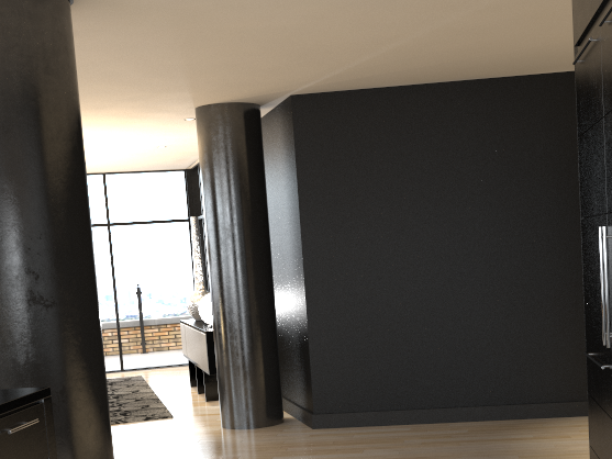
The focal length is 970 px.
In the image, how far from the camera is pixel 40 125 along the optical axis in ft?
14.9

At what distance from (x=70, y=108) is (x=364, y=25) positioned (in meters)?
1.89

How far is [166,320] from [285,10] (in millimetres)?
8880

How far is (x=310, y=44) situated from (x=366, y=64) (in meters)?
0.85

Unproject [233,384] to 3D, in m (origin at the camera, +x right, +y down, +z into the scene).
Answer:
(-0.62, 1.32, 8.22)

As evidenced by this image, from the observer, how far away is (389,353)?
7.89 m

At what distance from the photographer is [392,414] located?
7854 millimetres

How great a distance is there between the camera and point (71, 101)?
4745 mm

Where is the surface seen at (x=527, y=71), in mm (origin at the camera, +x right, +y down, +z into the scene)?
(1718, -1206, 7659)

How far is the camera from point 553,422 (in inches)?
295

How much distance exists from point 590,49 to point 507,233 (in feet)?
13.5

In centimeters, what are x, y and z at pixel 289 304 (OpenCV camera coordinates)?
(-15, 67, 859)

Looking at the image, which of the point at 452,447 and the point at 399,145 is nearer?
the point at 452,447

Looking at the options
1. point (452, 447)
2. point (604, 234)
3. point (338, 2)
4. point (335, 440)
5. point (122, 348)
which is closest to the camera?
point (604, 234)

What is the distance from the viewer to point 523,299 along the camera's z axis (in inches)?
304

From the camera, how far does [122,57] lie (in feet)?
20.6

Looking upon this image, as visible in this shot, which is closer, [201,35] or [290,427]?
[201,35]

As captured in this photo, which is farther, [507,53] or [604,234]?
[507,53]

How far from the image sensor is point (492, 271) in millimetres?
7775

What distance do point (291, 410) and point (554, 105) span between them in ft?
11.4

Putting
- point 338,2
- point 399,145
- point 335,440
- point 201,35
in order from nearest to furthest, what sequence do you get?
point 338,2 < point 201,35 < point 335,440 < point 399,145

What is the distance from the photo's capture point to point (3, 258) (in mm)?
4393

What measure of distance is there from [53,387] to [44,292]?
17.2 inches
